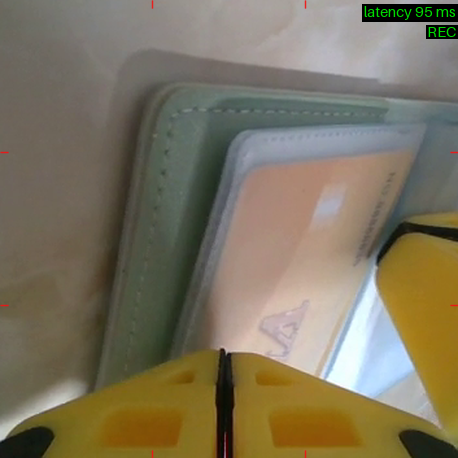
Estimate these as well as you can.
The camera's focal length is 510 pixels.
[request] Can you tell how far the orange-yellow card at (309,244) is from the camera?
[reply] 10.5 cm
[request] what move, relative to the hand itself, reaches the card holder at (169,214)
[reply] Left 0.9 cm, up 3.3 cm, forward 0.2 cm
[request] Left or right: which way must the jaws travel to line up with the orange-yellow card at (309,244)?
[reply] Right
